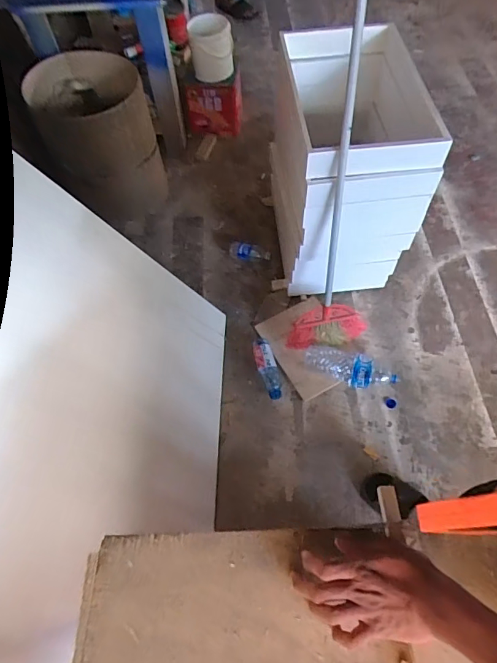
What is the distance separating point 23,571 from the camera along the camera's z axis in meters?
0.828

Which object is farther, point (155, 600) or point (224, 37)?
point (224, 37)

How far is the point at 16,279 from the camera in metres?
0.978

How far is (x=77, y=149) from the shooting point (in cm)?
152.2

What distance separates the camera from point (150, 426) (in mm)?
1179

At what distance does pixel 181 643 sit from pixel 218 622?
0.046 metres

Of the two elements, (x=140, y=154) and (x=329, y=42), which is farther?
(x=140, y=154)

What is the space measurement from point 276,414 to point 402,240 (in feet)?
2.235

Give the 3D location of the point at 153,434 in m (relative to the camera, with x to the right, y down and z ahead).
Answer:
(-0.254, 0.277, 1.179)

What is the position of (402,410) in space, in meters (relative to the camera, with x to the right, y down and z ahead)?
(0.490, 0.253, 1.401)

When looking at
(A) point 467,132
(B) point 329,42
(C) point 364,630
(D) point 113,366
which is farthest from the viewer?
(A) point 467,132

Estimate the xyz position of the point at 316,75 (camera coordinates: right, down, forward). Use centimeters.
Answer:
(22.0, -82.2, 141.4)

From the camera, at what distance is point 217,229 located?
1.753m

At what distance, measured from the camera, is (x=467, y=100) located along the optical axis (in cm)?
209.7

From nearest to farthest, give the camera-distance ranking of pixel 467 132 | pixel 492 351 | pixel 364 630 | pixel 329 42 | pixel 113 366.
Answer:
pixel 364 630 → pixel 113 366 → pixel 329 42 → pixel 492 351 → pixel 467 132

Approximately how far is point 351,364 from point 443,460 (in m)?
0.388

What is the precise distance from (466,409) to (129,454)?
1.043 metres

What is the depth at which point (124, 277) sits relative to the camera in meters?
1.193

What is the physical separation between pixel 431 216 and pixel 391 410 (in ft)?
2.799

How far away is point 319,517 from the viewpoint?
4.172 ft

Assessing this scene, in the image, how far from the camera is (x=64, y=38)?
6.478 feet

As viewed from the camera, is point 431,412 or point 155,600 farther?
point 431,412

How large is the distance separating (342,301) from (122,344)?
0.845 meters
